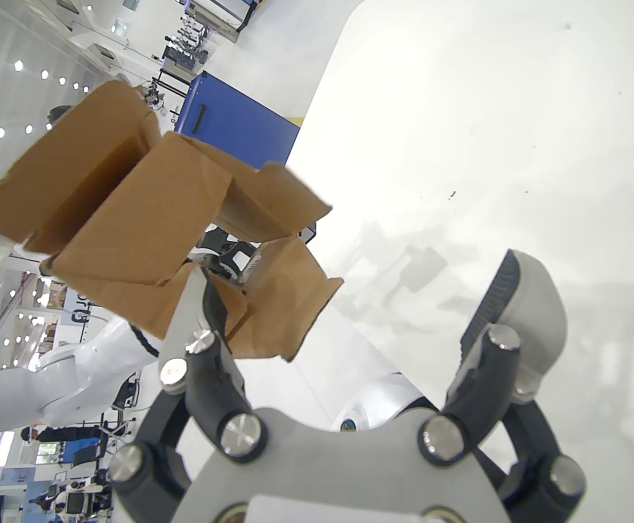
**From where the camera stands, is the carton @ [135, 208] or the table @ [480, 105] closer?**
The carton

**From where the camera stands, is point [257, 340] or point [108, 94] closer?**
Point [108, 94]

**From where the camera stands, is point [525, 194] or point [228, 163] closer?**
Point [228, 163]

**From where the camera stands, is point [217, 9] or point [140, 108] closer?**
Point [140, 108]

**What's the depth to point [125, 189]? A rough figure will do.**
5 inches

